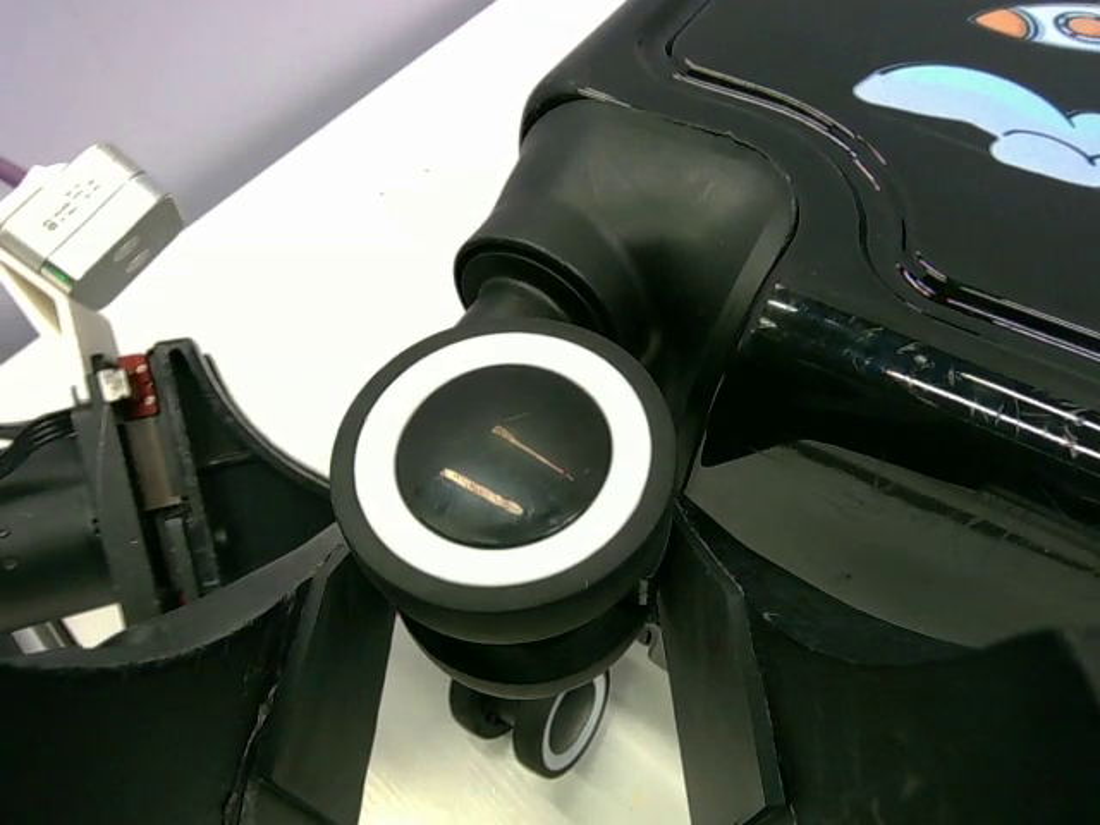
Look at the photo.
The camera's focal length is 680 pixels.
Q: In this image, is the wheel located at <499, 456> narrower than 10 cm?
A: yep
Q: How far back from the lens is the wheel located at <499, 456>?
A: The wheel located at <499, 456> sits 10 cm from the camera.
